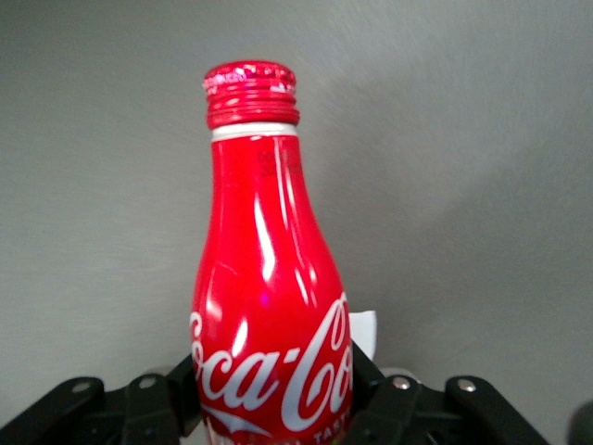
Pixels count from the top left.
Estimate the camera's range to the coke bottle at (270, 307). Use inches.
~3.8 inches.
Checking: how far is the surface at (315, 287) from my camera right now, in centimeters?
~10.2 centimeters.
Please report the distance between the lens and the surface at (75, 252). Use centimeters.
~18.7 centimeters.
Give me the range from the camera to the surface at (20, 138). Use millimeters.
~183 millimeters.
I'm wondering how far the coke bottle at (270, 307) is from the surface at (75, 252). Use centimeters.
~14.2 centimeters.
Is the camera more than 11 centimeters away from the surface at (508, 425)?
No.
